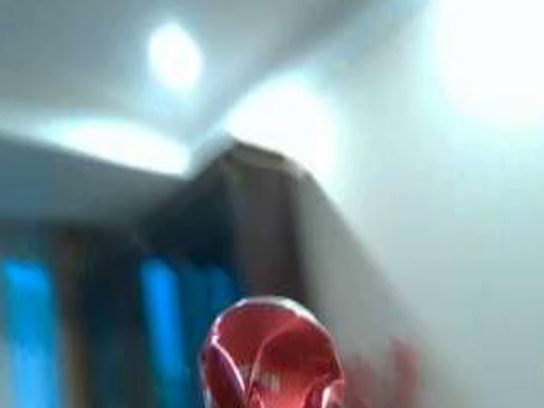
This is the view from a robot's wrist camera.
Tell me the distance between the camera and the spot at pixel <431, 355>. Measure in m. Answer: 1.9 m
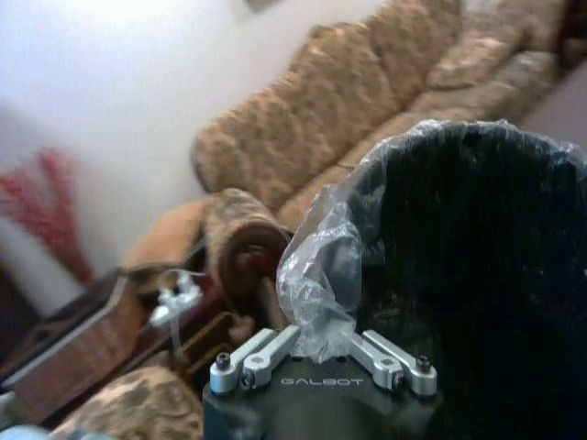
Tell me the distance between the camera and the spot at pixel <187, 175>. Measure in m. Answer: 1.9 m
